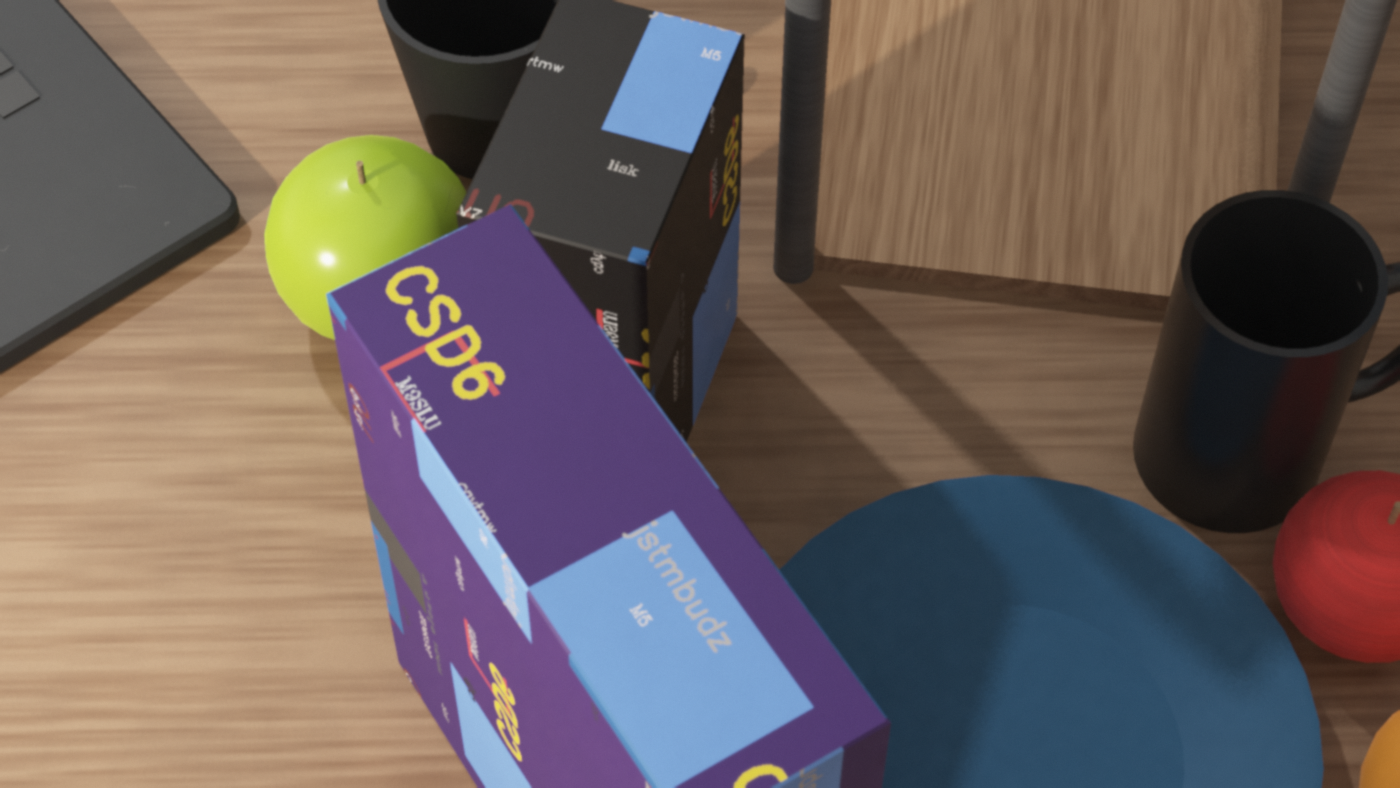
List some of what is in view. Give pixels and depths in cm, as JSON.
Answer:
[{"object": "cup", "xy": [463, 84], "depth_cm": 94.0}]

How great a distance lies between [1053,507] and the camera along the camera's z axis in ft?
2.969

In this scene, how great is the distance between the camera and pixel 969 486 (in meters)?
0.907

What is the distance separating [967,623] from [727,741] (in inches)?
10.57

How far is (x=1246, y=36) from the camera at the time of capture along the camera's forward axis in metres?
1.029

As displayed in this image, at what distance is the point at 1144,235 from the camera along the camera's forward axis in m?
0.976

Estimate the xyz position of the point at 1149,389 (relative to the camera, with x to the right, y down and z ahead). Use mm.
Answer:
(152, -2, 904)

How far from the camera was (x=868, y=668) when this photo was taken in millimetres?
885

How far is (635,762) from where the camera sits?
0.642 meters

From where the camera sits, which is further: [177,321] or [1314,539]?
[177,321]

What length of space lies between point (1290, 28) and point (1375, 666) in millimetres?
279

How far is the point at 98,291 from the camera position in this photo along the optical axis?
37.75 inches

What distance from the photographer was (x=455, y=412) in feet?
2.265

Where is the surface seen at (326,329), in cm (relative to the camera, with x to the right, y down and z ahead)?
(-13.0, -2.2, 92.8)

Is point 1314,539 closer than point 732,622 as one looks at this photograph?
No

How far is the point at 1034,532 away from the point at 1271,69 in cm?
23.2

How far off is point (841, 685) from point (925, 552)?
0.842 feet

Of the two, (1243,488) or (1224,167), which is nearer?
(1243,488)
